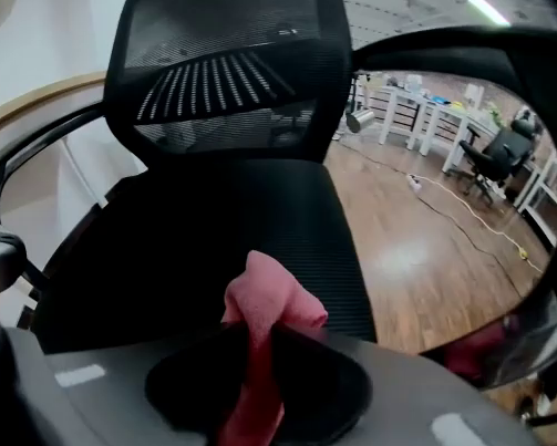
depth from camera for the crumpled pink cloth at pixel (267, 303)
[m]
around 0.100 m
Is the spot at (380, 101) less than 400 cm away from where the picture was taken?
yes
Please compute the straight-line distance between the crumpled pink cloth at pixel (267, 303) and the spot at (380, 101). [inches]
around 137.9 in
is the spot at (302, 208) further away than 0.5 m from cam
no
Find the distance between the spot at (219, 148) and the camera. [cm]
around 34.2 cm
